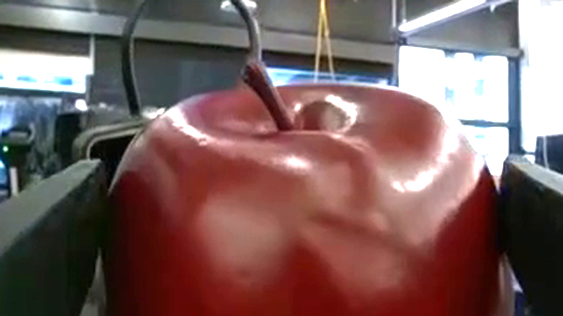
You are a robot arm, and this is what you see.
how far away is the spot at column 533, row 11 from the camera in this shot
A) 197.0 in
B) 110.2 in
A
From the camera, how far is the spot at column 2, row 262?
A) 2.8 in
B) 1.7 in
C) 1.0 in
A
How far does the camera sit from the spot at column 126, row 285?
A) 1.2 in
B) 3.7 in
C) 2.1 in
B
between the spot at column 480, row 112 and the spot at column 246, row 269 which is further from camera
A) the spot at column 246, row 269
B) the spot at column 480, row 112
B
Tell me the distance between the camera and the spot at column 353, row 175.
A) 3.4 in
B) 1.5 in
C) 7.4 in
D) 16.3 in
A
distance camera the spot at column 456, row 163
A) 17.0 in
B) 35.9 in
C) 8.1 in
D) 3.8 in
D
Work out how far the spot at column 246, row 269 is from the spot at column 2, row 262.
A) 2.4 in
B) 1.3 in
B
